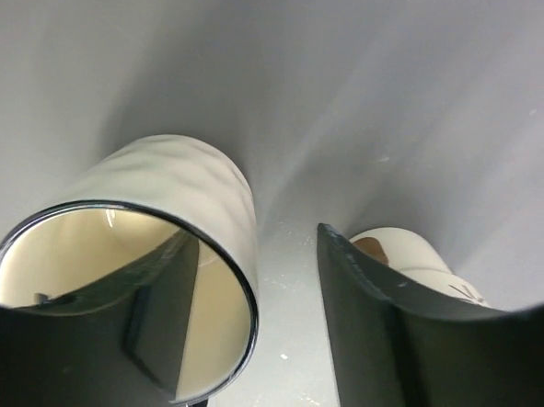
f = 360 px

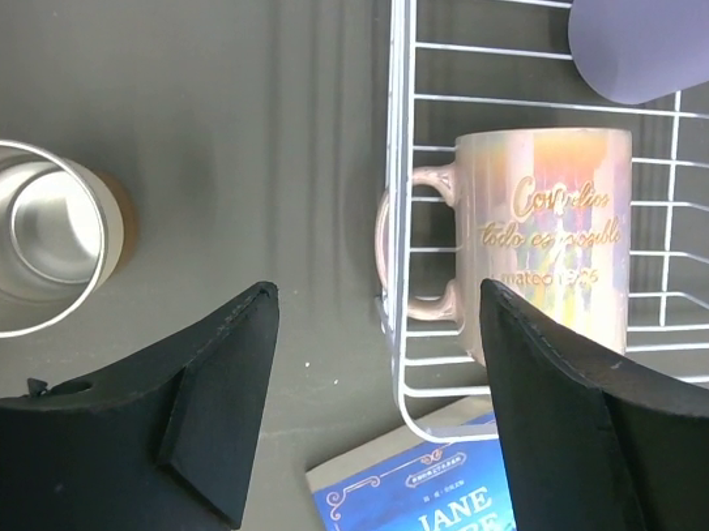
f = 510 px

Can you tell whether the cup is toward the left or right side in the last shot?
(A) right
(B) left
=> A
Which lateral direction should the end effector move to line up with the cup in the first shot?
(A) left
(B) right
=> B
